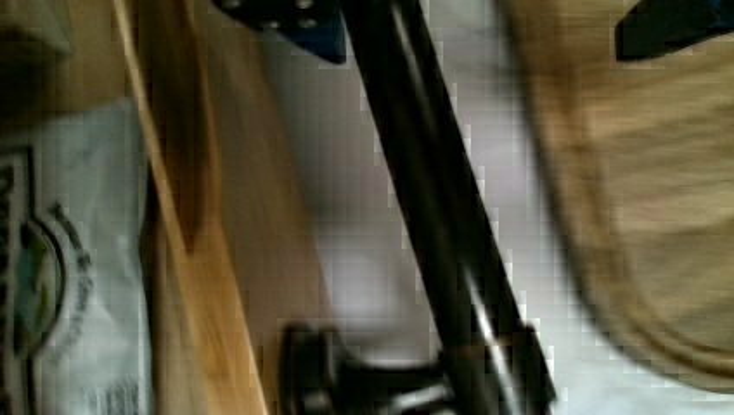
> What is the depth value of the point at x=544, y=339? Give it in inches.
Around 8.4 in
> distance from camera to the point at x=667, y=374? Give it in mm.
Around 197 mm
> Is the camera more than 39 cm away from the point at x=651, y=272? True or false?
False
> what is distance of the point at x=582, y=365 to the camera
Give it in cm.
Around 21.1 cm
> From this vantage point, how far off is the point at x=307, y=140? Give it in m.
Around 0.233 m
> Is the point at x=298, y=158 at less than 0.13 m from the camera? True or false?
False
